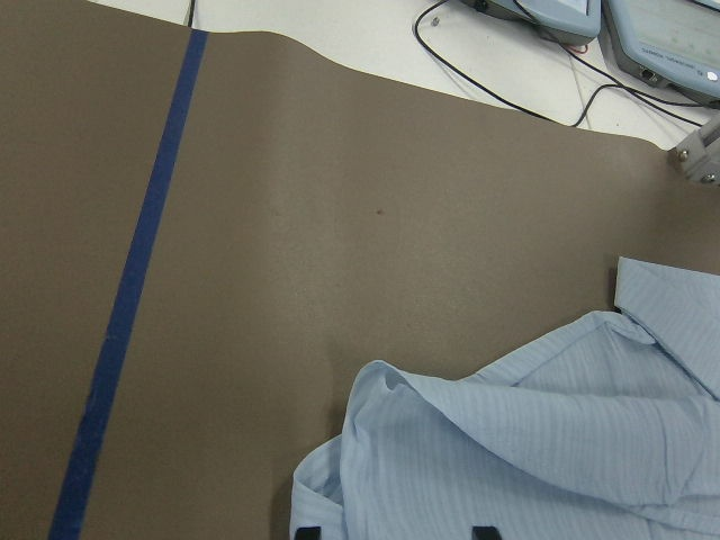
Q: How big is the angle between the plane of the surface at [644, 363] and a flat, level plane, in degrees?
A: 0
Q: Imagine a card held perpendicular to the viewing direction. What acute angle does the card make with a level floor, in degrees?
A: 34
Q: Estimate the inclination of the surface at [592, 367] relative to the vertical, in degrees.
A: 88
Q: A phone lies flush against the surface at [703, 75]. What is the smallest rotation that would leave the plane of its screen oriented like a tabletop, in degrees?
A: 1
